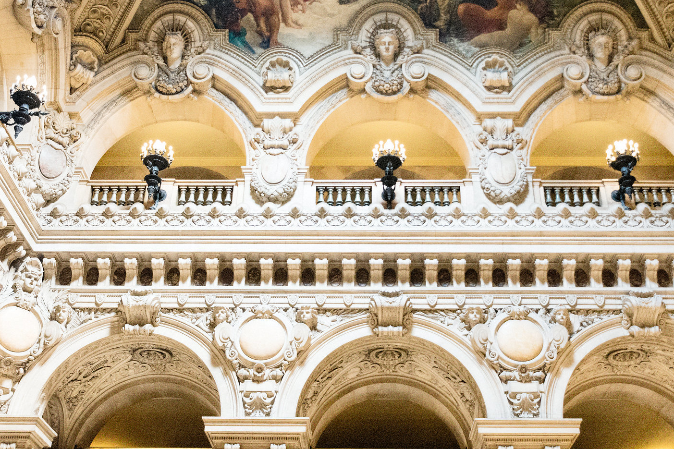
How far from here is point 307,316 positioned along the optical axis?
1160 centimetres

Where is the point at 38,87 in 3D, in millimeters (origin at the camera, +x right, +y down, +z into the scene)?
(-4450, -2042, 12901)

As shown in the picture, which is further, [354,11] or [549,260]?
[354,11]

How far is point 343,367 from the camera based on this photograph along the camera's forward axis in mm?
12297

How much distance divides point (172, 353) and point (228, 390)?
145 cm

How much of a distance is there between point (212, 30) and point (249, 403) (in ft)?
20.8

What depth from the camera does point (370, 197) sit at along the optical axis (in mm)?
12930

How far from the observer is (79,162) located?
13179mm

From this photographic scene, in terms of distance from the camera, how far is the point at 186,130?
15.3m

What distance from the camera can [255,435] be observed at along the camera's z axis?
1083 centimetres

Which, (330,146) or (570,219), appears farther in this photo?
(330,146)

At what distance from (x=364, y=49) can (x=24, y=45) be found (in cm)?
520

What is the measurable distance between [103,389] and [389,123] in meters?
6.47

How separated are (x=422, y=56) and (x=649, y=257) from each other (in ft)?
16.0

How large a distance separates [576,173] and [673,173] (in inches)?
65.5

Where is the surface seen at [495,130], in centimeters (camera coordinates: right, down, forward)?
(247, -147, 1327)

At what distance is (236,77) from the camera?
45.3 feet

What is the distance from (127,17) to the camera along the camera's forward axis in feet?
45.9

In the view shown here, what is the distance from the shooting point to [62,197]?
1286 centimetres

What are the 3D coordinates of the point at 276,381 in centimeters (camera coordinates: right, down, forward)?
(-78, 204, 1125)
